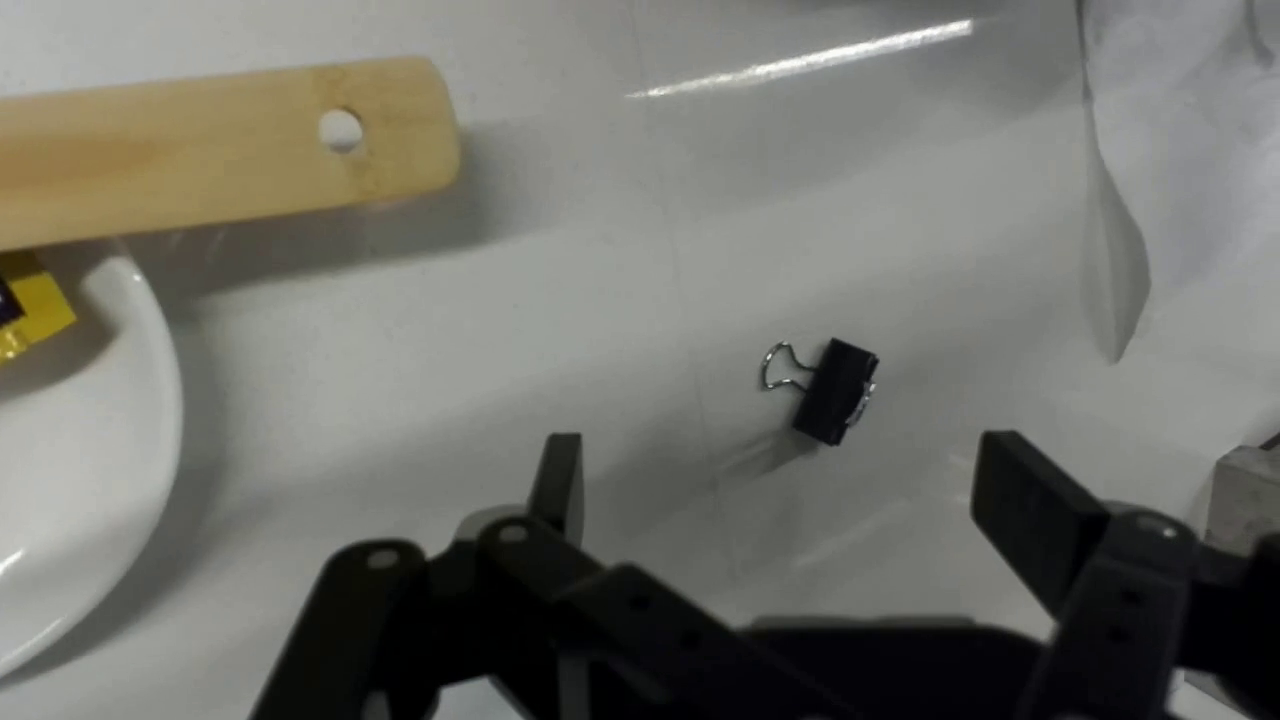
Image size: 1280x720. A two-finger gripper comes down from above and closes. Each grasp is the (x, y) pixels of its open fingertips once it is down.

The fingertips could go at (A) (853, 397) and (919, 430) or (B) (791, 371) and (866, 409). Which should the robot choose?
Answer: B

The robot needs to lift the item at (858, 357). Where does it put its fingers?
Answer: [[778, 376], [885, 395]]

